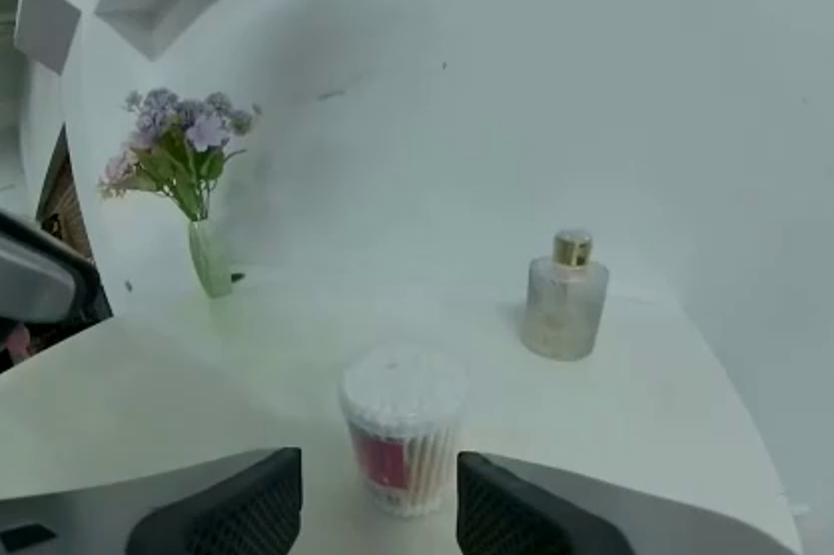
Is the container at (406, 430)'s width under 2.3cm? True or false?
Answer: False
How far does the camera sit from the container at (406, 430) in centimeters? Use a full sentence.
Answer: From where the picture was taken, the container at (406, 430) is about 10.7cm away.
